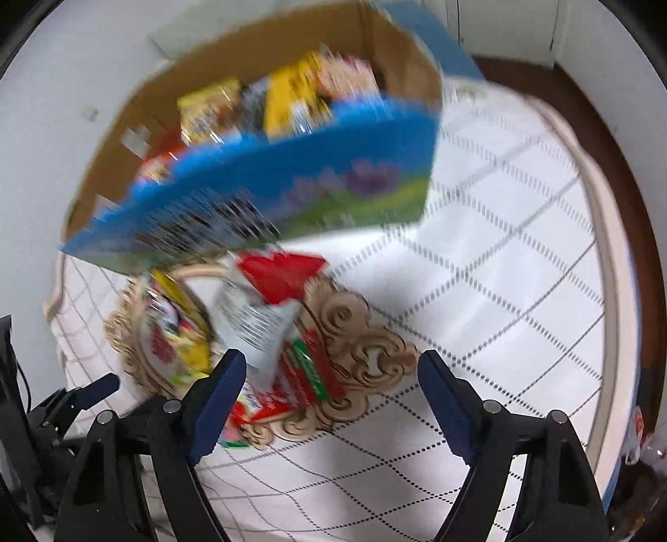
Report the depth value at the spot at pixel (284, 425). Answer in a sentence.
Its depth is about 7.9 inches.

How far off is the spot at pixel (468, 201) from whoever took this picture? Answer in a sentence.
The spot at pixel (468, 201) sits about 8.0 inches away.

What is the true 3D distance from the spot at pixel (521, 114) to the spot at pixel (284, 425)? Tell me briefly.
approx 16.4 inches

What depth does the camera see the spot at pixel (521, 114) at? Tell me briefly.
Maybe 8.1 inches.

If I'm looking through this camera, how far away is the spot at pixel (512, 370)? Tell me briefly.
Looks like 6.7 inches.

